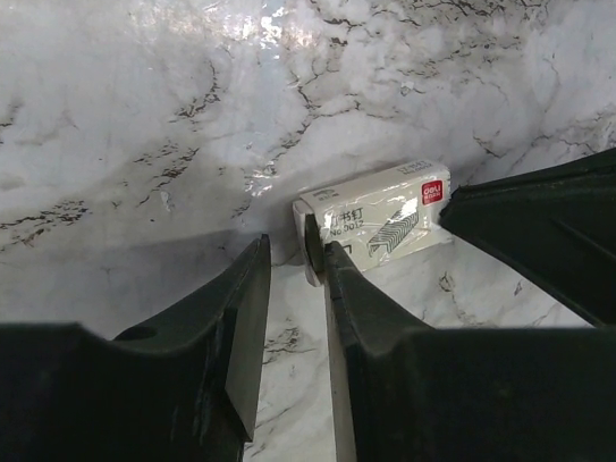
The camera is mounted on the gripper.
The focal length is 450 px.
- the little box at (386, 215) left or right of hand: right
- the little box distance to camera: 0.164 metres
